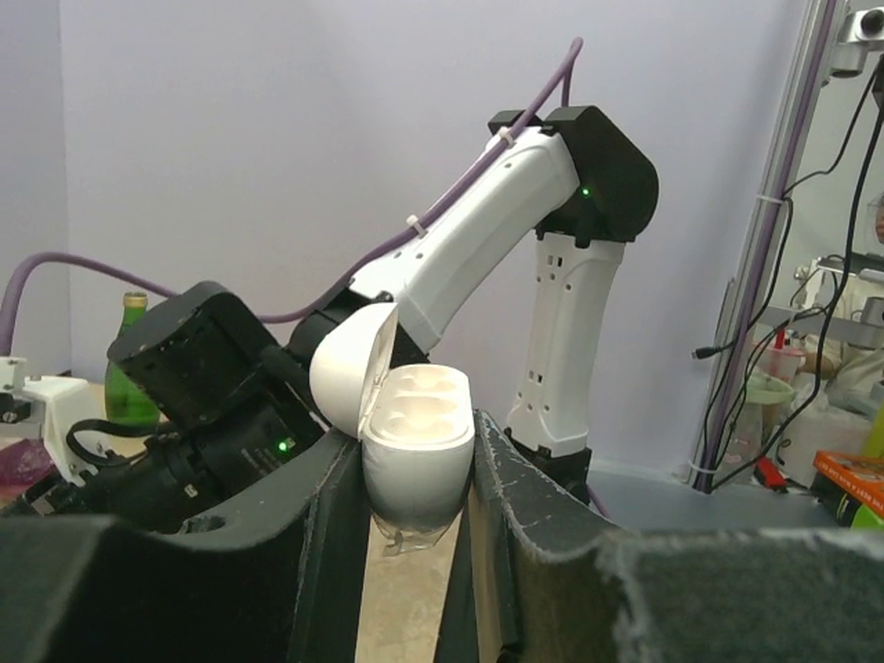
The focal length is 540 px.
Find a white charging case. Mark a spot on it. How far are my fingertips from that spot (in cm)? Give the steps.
Where the fingertips would meet: pixel (420, 425), depth ≈ 14.8 cm
White charging case: pixel (409, 413), depth ≈ 12.2 cm
Ahead = object depth - fingertip depth = 12.2 - 14.8 = -2.6 cm
Right of the fingertips ≈ -0.1 cm
Down from the fingertips ≈ -0.7 cm
Distance = √(ahead² + right² + down²) = √((-2.6)² + (-0.1)² + (-0.7)²) = 2.7 cm
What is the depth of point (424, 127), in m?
0.748
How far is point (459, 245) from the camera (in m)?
0.356
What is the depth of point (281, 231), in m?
0.809
